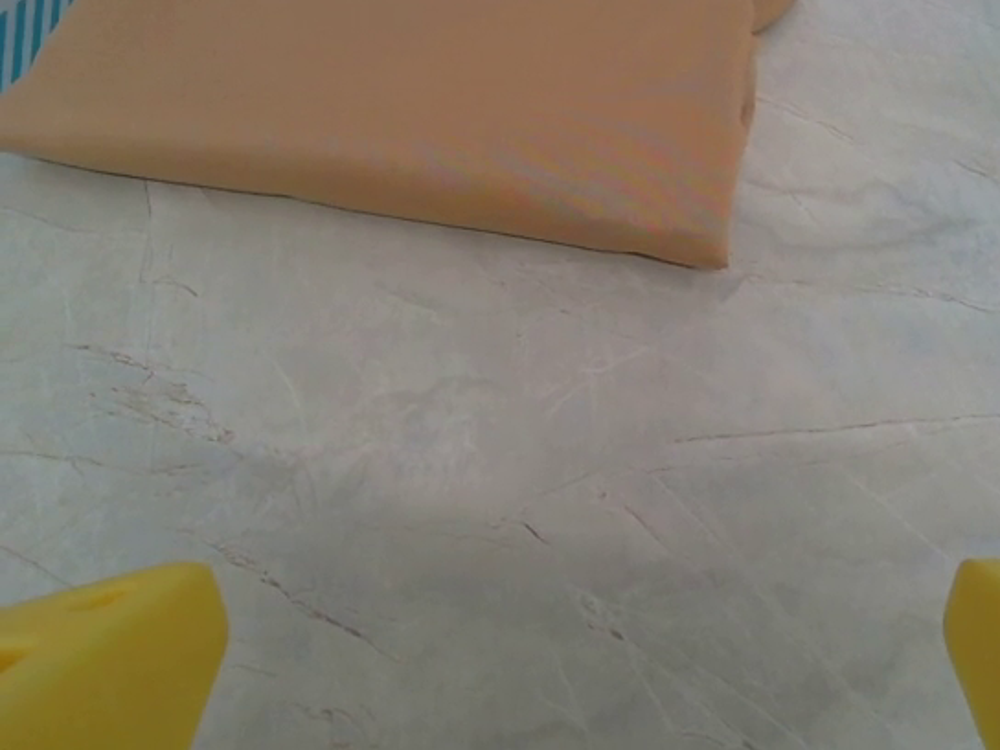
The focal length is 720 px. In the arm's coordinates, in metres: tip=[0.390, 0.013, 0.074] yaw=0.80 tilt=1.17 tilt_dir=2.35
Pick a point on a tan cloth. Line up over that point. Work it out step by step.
Tan cloth: at (521, 59)
Going straight down, the gripper lands at: (568, 712)
Offset right in the image: about -0.016 m
Offset up in the image: about 0.180 m
Image right, in the arm's axes = (cos(yaw), sin(yaw)) = (cos(0.80), sin(0.80)) = (0.697, 0.717)
Image up, in the arm's axes = (-sin(yaw), cos(yaw)) = (-0.717, 0.697)
Move = offset right * image right + offset up * image up = -0.016 * (0.697, 0.717) + 0.180 * (-0.717, 0.697) = (-0.140, 0.114) m
Goal = tip + move = (0.390, 0.013) + (-0.140, 0.114) = (0.250, 0.127) m
Length of the move = sqrt((-0.140)^2 + 0.114^2) = 0.181 m
Already lined up (within 0.02 m)? 0.181 >= 0.02, so no
